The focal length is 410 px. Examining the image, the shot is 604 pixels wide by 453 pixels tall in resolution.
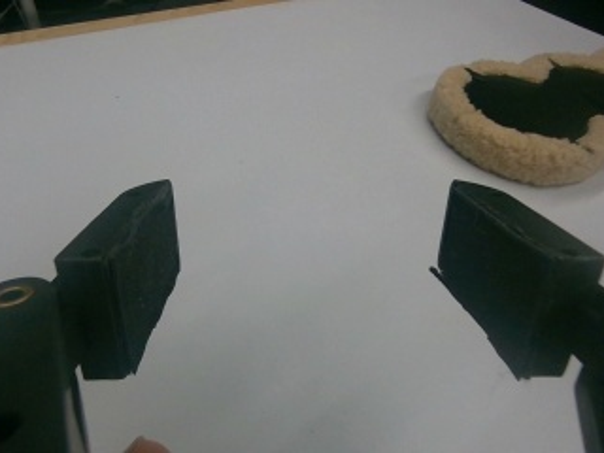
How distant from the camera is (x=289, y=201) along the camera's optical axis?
246mm

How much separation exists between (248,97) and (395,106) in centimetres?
12.3

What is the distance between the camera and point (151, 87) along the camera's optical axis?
30.9cm

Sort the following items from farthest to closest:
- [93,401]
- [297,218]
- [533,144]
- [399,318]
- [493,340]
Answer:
[533,144] > [297,218] > [399,318] > [93,401] > [493,340]

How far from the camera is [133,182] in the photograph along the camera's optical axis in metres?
0.236

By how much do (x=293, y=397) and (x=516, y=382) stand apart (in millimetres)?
103

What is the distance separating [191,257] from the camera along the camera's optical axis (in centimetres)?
20.7

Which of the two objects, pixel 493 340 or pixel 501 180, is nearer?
pixel 493 340

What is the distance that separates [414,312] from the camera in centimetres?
20.6

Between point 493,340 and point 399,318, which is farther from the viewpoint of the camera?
point 399,318

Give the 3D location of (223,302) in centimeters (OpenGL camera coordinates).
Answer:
(-3.7, -3.6, -19.2)

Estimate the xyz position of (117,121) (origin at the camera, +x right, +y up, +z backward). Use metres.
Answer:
(-0.126, 0.072, -0.274)

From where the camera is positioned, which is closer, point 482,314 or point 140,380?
point 482,314

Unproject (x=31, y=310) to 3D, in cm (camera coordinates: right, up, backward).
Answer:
(-4.6, -1.4, -6.7)

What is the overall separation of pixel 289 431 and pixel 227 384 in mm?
31

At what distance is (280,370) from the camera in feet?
0.575

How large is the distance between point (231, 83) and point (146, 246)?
0.899 ft

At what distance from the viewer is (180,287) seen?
0.636 ft

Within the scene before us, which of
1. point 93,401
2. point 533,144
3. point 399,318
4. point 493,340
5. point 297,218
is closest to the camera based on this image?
point 493,340

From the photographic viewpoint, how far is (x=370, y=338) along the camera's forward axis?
7.58 inches

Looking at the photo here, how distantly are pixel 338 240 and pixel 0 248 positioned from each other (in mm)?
172

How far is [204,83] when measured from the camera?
0.325 m

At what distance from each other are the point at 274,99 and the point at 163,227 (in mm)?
251
